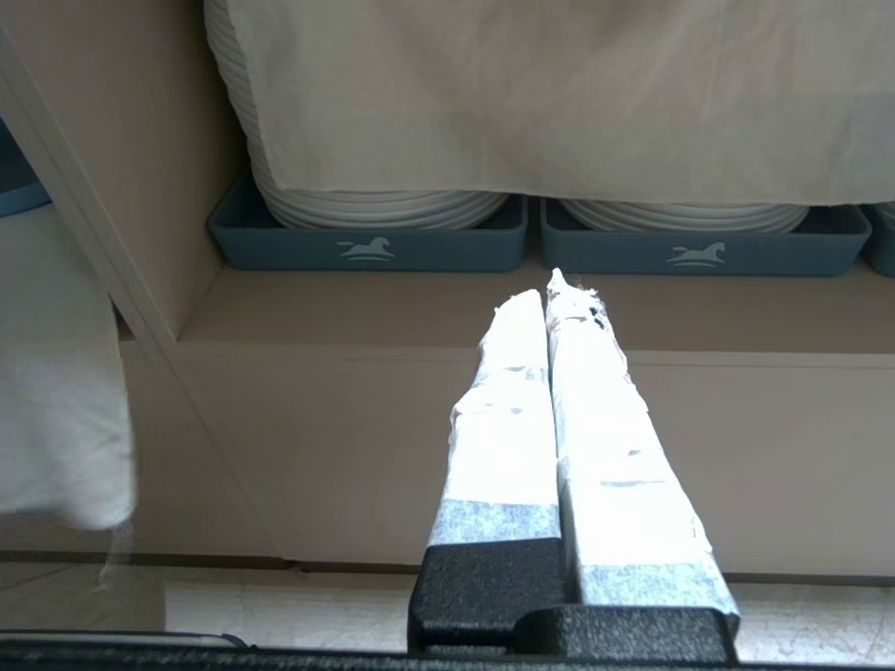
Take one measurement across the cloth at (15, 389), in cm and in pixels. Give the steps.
Actual span ≈ 22.1 cm
Edges: (15, 215), (15, 512)
Span in pixels = 512 - 215 = 297 px
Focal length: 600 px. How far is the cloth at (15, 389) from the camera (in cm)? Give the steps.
Distance = focal length × actual span / span in pixels = 600 × 22.1 / 297 = 44.6 cm
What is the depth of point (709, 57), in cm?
36.3
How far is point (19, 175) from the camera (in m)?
0.466
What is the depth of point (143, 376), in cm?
45.6
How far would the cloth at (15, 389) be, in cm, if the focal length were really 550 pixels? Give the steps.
Distance = focal length × actual span / span in pixels = 550 × 22.1 / 297 = 40.9 cm
